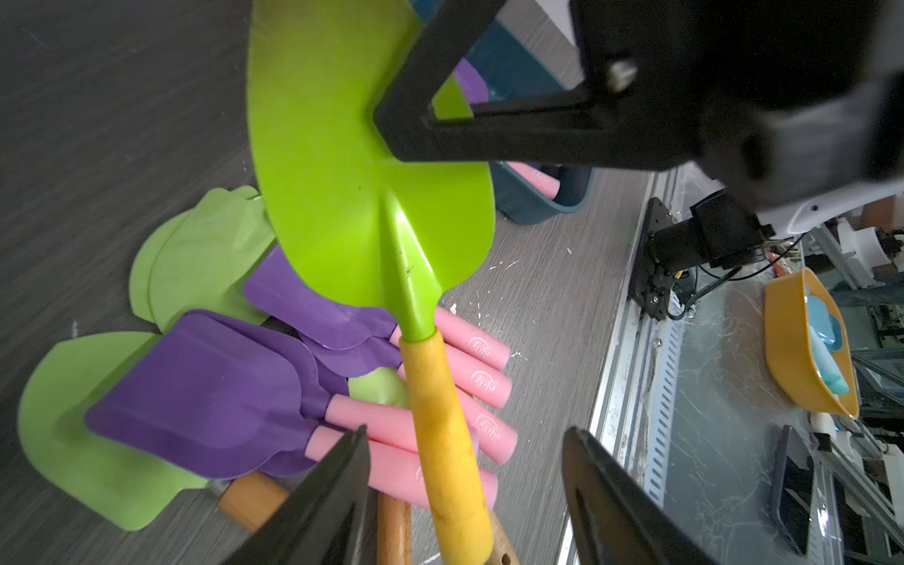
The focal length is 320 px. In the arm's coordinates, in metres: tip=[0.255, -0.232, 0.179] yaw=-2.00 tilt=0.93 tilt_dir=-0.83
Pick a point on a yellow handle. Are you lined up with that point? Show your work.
Yellow handle: pixel (450, 441)
Spot straight below the gripper: (431, 442)
Gap right in the picture ≈ 0.007 m
Gap up in the picture ≈ 0.000 m
Picture right, in the arm's axes = (cos(yaw), sin(yaw)) = (cos(-2.00), sin(-2.00)) = (-0.416, -0.909)
Picture up, in the arm's axes = (-sin(yaw), cos(yaw)) = (0.909, -0.416)
Move = gap right × picture right + gap up × picture up = 0.007 × (-0.416, -0.909) + 0.000 × (0.909, -0.416) = (-0.003, -0.006) m
Goal = tip + move = (0.255, -0.232) + (-0.003, -0.006) = (0.252, -0.238) m
Distance to move = √((-0.003)² + (-0.006)²) = 0.007 m
Lined up (within 0.02 m)? 0.007 < 0.02, so yes
